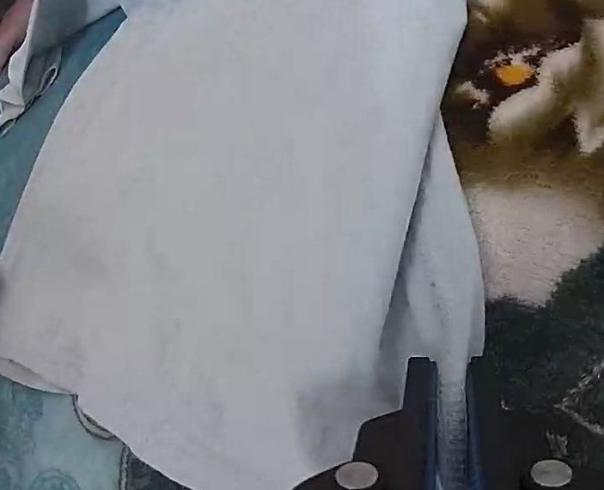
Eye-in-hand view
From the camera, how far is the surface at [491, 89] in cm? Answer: 15.6 centimetres
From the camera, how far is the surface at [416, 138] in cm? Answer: 15.7 centimetres
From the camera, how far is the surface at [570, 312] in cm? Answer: 11.5 centimetres
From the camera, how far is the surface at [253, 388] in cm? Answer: 15.7 centimetres
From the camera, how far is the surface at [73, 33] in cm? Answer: 43.6 centimetres
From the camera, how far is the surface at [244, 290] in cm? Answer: 17.4 centimetres
